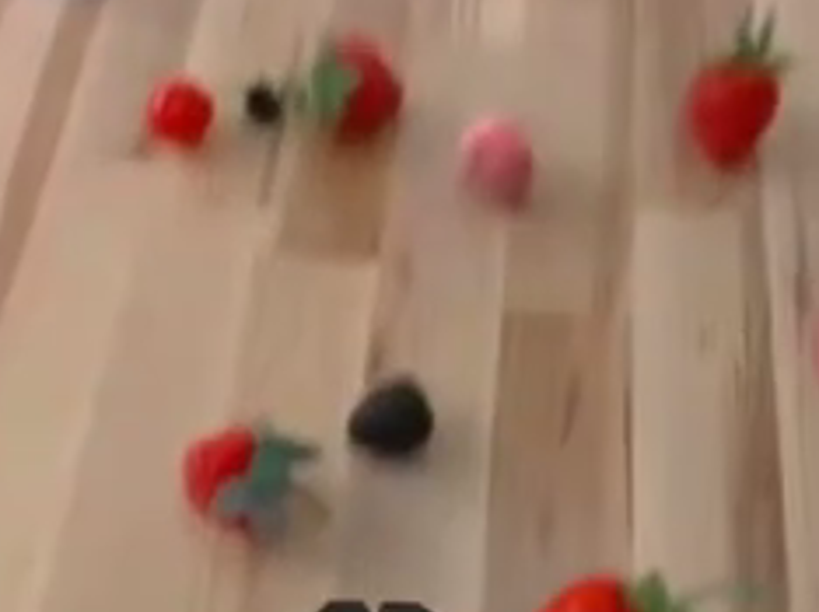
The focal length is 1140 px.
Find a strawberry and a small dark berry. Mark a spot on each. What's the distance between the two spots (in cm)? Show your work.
Strawberry: pixel (736, 85), depth ≈ 38.1 cm
Small dark berry: pixel (393, 417), depth ≈ 34.3 cm
Offset across the image ≈ 16.5 cm
Depth offset = 38.1 − 34.3 = 3.8 cm
Total distance = √(offset across the image² + depth offset²) = √(16.5² + 3.8²) = 16.9 cm
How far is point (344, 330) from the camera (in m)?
0.38
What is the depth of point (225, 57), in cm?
45.0
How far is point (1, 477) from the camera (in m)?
0.37
